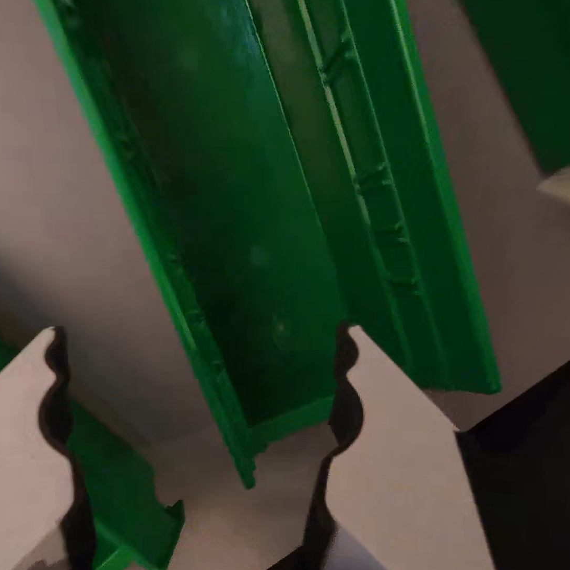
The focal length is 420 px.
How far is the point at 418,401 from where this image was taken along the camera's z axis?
99 mm

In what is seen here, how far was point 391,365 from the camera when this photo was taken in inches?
4.43

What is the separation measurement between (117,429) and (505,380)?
0.810 ft

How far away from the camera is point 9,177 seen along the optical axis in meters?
0.218

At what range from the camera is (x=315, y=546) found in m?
0.068

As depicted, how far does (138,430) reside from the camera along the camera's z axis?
0.239m

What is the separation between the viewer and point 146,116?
0.229m

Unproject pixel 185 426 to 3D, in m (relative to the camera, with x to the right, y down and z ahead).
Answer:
(-0.063, 0.090, 0.246)

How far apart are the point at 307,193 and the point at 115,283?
0.119 metres

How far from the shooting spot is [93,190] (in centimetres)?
22.9

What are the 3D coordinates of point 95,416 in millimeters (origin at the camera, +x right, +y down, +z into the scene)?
(-117, 82, 232)

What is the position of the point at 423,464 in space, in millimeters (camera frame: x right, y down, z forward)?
(25, 35, 81)

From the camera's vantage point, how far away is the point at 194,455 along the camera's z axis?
0.248 metres

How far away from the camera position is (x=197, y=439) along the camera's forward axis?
0.248 meters
